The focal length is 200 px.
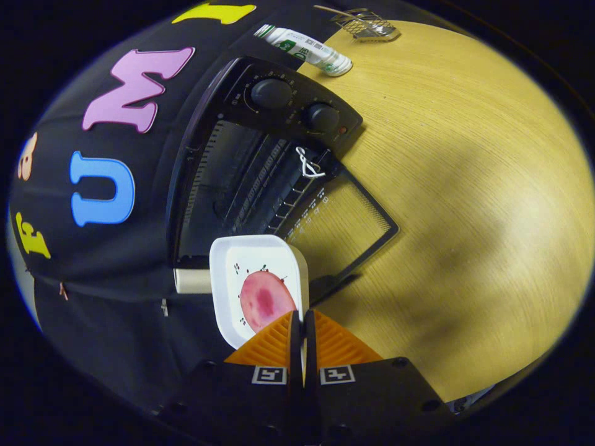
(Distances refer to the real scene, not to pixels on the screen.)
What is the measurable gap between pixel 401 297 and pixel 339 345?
146 mm

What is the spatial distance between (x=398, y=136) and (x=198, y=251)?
0.36m

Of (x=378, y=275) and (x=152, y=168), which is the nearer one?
(x=378, y=275)

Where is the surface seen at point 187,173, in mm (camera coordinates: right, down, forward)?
(-115, -61, 185)

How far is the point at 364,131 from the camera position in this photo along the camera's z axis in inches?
9.02

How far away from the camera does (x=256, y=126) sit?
17.4 centimetres

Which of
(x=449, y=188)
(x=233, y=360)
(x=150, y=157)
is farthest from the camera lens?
(x=150, y=157)

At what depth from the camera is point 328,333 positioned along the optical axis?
4.06 inches

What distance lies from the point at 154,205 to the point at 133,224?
15.5cm

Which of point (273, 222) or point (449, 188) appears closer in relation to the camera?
point (449, 188)

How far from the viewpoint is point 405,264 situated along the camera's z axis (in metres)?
0.20

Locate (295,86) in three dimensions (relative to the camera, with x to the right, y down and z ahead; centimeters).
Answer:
(-0.4, -14.5, 14.6)

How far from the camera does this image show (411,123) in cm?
18.0

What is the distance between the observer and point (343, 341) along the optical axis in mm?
92

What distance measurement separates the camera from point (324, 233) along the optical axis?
0.27m

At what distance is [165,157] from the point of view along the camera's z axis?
546mm

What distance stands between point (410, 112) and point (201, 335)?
1.09 metres

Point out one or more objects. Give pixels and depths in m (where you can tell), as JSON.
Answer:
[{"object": "black toaster oven", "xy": [252, 123], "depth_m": 0.170}, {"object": "table", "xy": [462, 186], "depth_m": 0.146}, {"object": "white square plate", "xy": [233, 266]}]
